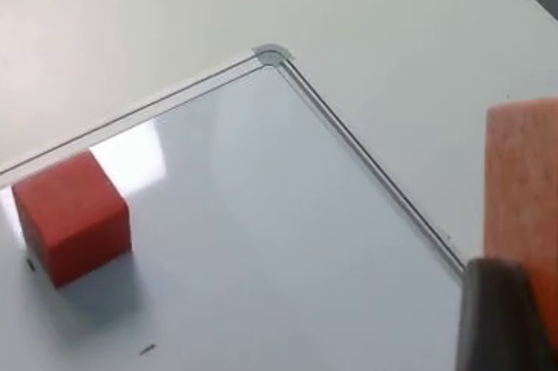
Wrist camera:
Prompt: the red-orange cube at column 74, row 215, width
Give it in cm. Number only.
Response: 6.5

